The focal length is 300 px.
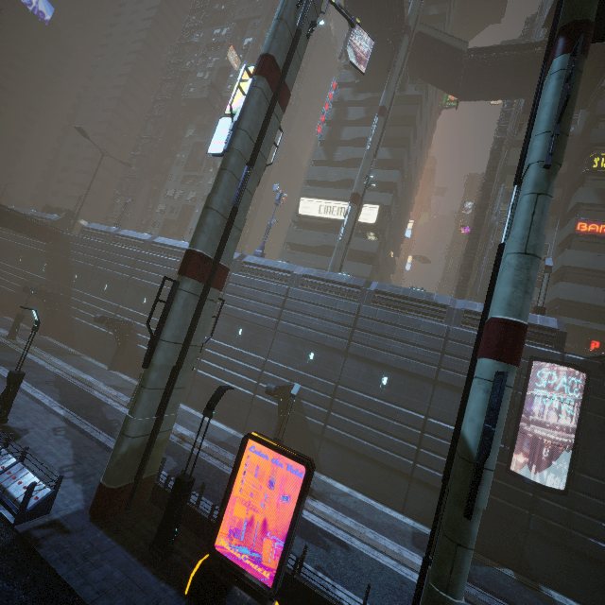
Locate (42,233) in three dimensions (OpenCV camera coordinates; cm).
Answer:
(-3037, -810, 3528)

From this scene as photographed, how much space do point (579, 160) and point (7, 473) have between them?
46913mm

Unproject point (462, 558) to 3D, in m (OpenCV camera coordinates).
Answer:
(3.68, 5.87, 6.94)

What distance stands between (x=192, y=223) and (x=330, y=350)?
124 feet

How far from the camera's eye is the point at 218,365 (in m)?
25.3

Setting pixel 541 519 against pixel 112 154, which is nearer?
pixel 541 519

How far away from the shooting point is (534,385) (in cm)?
1733

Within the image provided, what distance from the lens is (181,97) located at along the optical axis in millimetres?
55906

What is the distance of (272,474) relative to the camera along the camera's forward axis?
16875 millimetres

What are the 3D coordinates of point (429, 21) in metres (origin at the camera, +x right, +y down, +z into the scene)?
(16.83, -37.22, 40.03)

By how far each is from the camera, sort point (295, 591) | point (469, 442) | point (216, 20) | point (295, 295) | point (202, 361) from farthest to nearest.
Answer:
point (216, 20) → point (202, 361) → point (295, 295) → point (295, 591) → point (469, 442)

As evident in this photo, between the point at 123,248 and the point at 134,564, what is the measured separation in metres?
30.6

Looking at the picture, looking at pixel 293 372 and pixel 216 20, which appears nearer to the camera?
pixel 293 372

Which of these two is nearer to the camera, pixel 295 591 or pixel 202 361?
pixel 295 591

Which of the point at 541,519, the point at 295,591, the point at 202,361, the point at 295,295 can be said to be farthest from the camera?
the point at 202,361

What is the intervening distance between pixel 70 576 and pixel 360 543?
1146 centimetres

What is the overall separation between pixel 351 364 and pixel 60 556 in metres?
16.7

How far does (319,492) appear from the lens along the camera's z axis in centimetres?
1786

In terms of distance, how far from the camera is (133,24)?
234 ft

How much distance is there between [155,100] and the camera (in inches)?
2239

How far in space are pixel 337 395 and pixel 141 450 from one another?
12936 millimetres

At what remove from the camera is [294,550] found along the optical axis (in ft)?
40.2

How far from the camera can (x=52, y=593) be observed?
8.15 metres
